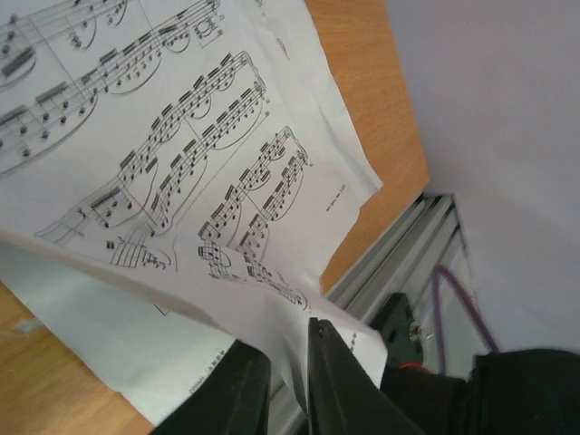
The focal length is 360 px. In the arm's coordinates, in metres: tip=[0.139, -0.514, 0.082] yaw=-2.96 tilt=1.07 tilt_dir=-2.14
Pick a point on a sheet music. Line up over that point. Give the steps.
Sheet music: at (184, 163)
Spot straight below the gripper: (165, 327)
Error right in the image ≈ 0.002 m
Error up in the image ≈ 0.066 m
Image right, in the arm's axes = (cos(yaw), sin(yaw)) = (cos(-2.96), sin(-2.96)) = (-0.984, -0.181)
Image up, in the arm's axes = (-sin(yaw), cos(yaw)) = (0.181, -0.984)
Move = error right × image right + error up × image up = 0.002 × (-0.984, -0.181) + 0.066 × (0.181, -0.984) = (0.010, -0.065) m
Target = tip + move = (0.139, -0.514) + (0.010, -0.065) = (0.149, -0.579) m
Distance to move = √(0.010² + (-0.065)²) = 0.066 m
Lined up before the move (within 0.02 m)? 0.066 ≥ 0.02, so no
